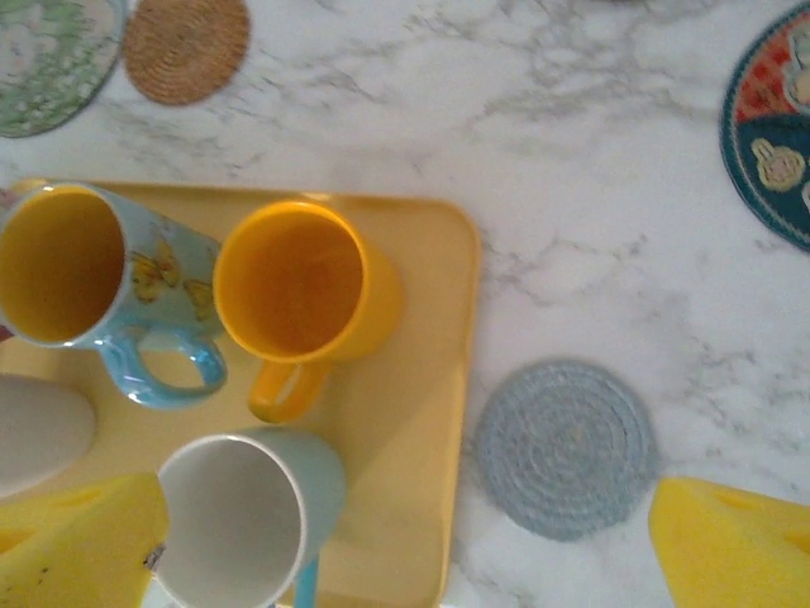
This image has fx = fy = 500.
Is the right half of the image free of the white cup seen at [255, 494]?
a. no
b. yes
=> b
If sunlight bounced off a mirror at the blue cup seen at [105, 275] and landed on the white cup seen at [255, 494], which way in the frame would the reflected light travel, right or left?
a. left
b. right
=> b
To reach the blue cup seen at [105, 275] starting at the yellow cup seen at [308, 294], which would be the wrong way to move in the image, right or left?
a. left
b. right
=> b
